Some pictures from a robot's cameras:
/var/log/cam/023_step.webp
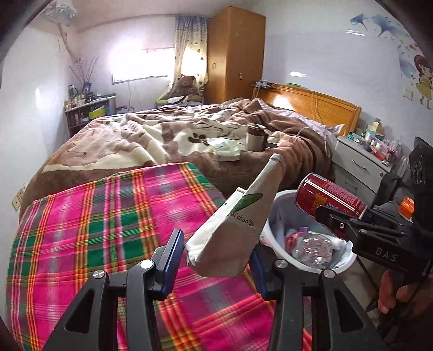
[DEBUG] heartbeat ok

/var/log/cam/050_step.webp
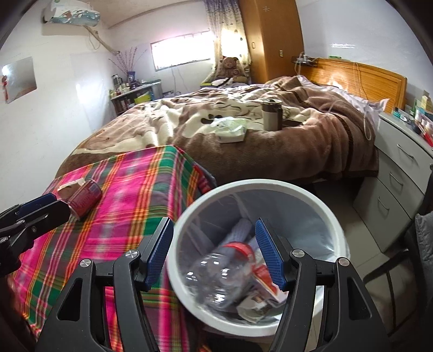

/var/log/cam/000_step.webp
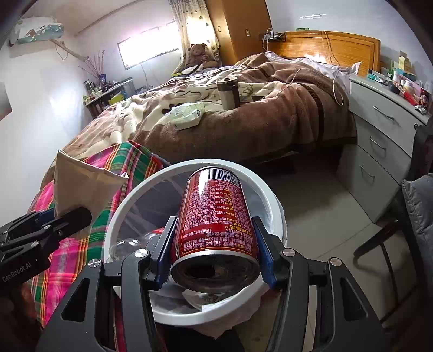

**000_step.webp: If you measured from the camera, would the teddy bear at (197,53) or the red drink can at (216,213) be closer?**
the red drink can

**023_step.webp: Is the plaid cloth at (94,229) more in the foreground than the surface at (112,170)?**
yes

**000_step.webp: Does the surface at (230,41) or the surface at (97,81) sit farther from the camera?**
the surface at (97,81)

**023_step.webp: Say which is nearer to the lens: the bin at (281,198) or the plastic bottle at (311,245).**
the plastic bottle

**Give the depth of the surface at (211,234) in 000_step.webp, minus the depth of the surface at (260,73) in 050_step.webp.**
-1687 millimetres

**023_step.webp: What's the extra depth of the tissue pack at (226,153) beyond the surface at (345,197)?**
about 492 millimetres

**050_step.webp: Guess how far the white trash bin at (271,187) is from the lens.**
about 273 millimetres

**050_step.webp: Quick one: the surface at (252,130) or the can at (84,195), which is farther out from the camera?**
the surface at (252,130)

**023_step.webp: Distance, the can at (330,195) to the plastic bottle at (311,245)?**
about 175 millimetres

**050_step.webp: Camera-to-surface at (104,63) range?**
about 1621 millimetres

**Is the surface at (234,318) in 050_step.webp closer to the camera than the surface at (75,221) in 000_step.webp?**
no

